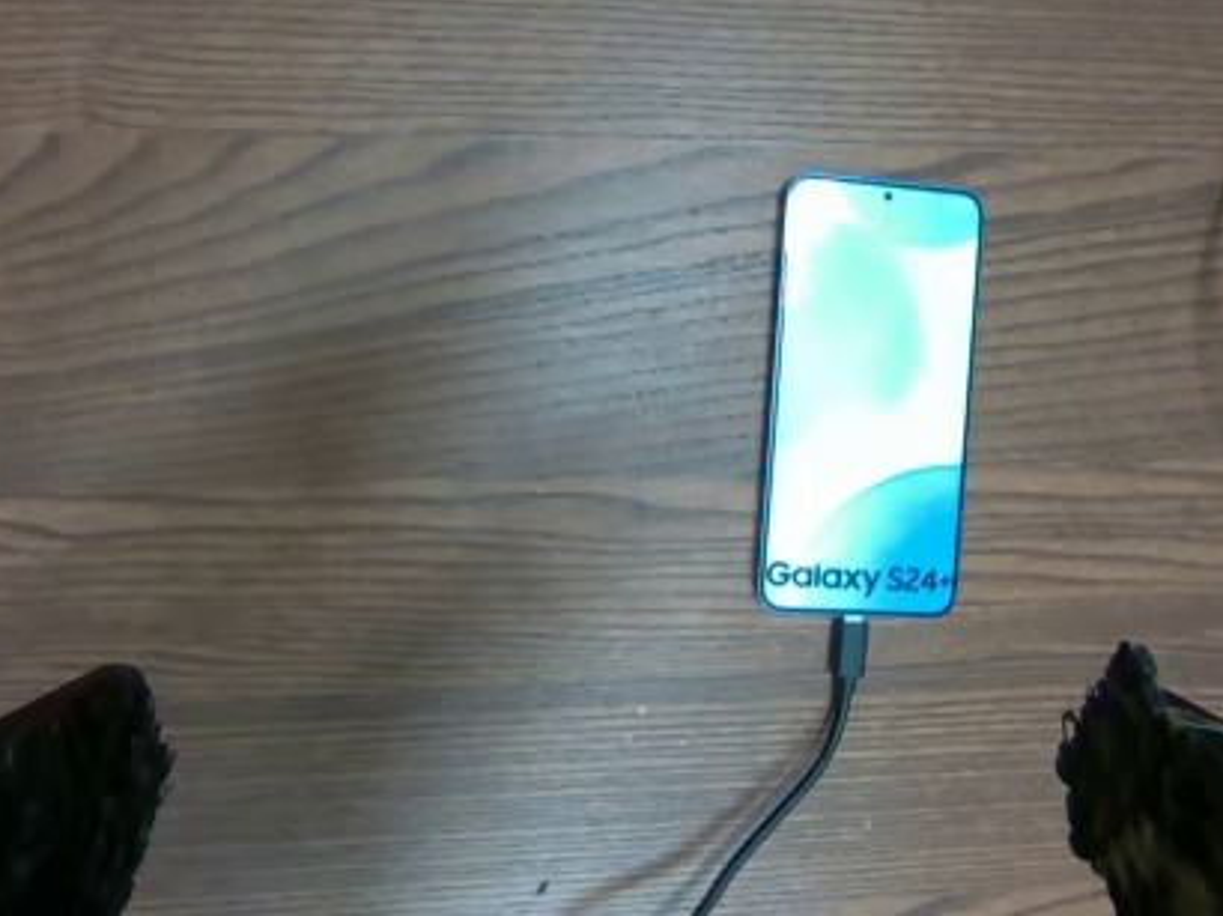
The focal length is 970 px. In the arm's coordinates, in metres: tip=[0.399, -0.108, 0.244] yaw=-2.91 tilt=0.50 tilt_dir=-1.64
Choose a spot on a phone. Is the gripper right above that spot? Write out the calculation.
Phone: at (866, 425)
Where the gripper would land: (518, 486)
Error right in the picture: about 0.124 m
Error up in the picture: about 0.022 m
Picture right, in the arm's axes = (cos(yaw), sin(yaw)) = (cos(-2.91), sin(-2.91)) = (-0.973, -0.230)
Picture up, in the arm's axes = (-sin(yaw), cos(yaw)) = (0.230, -0.973)
Move = error right * picture right + error up * picture up = 0.124 * (-0.973, -0.230) + 0.022 * (0.230, -0.973) = (-0.116, -0.050) m
Target = tip + move = (0.399, -0.108) + (-0.116, -0.050) = (0.283, -0.158) m
Distance to move = sqrt((-0.116)^2 + (-0.050)^2) = 0.126 m
Lined up (within 0.02 m)? 0.126 >= 0.02, so no
